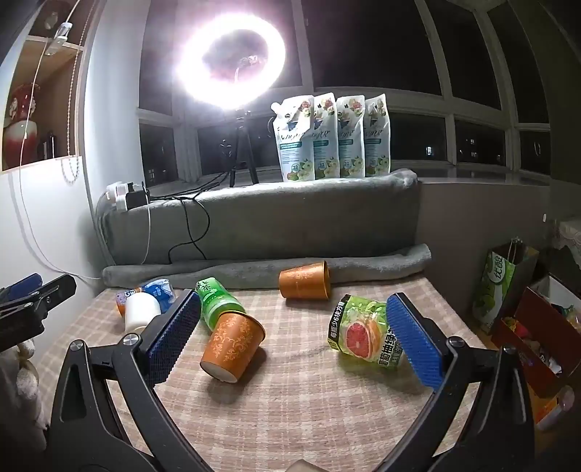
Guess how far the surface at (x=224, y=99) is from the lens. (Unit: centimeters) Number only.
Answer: 46.1
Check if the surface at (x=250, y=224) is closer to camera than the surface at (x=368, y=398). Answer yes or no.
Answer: no
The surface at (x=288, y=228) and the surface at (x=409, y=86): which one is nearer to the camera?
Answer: surface at (x=288, y=228)
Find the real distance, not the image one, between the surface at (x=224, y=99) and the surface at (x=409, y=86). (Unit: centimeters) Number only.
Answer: 112.9
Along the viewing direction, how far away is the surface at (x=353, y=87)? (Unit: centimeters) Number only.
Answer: 101.1
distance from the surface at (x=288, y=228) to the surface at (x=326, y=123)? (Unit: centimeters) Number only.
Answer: 27.7
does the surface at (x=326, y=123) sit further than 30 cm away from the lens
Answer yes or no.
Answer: yes
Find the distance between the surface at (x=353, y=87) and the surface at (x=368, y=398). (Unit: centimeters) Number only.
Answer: 129.7
